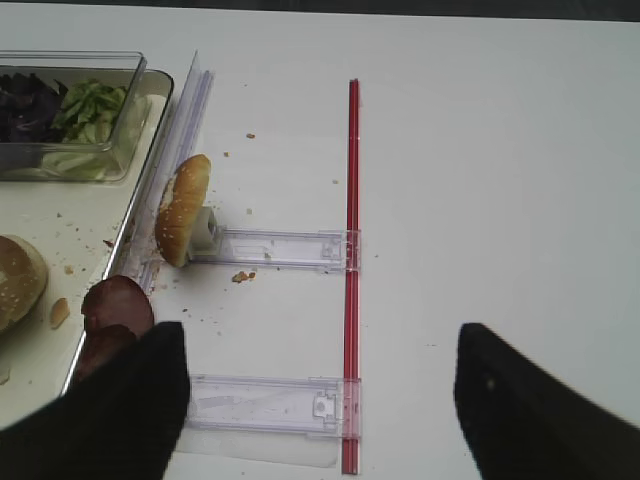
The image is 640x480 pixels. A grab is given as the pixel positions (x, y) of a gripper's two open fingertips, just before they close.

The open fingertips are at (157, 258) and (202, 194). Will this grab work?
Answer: No

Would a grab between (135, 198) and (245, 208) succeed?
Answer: Yes

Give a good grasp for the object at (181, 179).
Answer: [[148, 209], [223, 216]]

